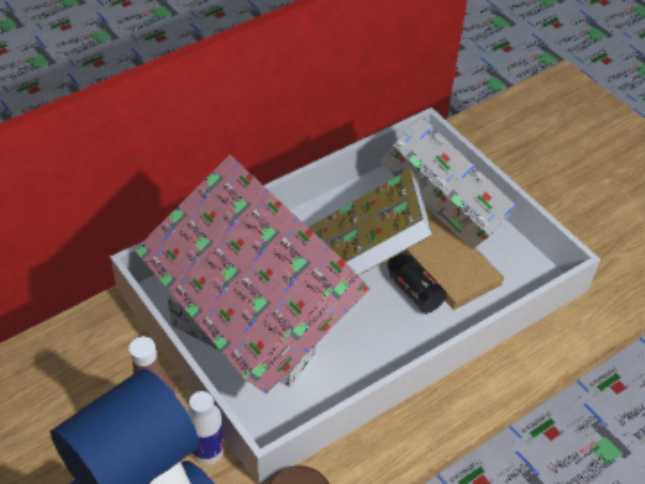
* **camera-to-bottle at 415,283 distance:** 4.9 ft.
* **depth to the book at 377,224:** 4.7 ft.
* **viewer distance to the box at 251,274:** 4.4 ft.
